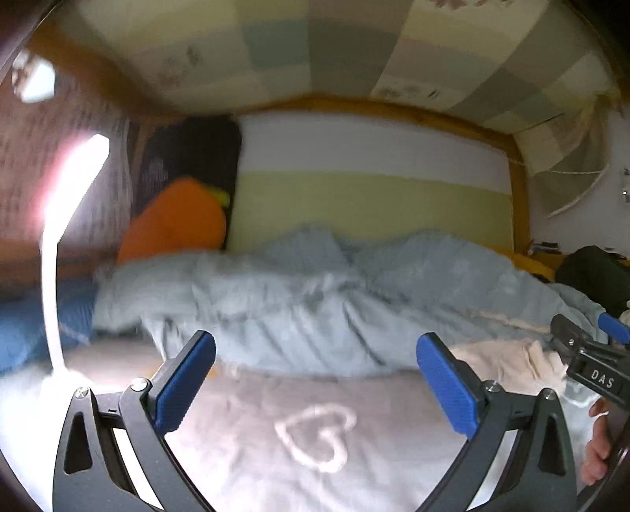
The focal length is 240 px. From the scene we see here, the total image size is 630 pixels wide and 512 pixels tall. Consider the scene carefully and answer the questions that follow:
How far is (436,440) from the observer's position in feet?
0.766

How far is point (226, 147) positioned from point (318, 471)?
42.42 inches

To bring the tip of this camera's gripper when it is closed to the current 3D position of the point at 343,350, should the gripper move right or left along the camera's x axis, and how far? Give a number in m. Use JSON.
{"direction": "right", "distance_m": 0.057}

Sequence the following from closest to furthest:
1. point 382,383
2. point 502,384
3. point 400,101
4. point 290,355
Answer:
point 502,384 < point 382,383 < point 290,355 < point 400,101

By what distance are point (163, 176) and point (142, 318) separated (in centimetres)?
73.1

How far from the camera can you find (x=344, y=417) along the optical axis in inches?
12.33

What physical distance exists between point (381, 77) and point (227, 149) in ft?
2.235

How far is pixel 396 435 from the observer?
260 mm

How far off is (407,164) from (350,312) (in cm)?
82.3

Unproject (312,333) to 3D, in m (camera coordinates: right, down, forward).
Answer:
(-0.004, 0.140, 0.471)

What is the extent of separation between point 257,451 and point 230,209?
0.909 meters

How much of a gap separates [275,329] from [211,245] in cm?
52.8

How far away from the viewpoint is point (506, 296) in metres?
0.513

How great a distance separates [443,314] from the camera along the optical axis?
48.1 centimetres

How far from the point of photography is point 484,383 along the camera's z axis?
6.3cm

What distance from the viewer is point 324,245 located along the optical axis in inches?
32.58

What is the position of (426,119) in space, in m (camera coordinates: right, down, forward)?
(0.534, -0.683, 0.914)

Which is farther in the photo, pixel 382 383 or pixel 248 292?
pixel 248 292

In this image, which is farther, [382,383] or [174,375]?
[382,383]

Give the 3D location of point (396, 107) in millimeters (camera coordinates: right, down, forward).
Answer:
(383, -726, 909)

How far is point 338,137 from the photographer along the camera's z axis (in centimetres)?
95.8

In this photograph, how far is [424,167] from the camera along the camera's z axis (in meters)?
0.976

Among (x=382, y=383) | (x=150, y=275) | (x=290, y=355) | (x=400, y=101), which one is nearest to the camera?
(x=382, y=383)

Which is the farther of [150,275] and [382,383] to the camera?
[150,275]

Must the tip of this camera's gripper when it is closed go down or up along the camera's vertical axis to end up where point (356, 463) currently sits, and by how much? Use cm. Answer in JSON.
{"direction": "down", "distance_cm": 20.7}

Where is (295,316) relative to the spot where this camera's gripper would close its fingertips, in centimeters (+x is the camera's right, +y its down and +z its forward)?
(-3.8, 7.7, 37.6)

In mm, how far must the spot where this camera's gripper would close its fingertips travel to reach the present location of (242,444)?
245
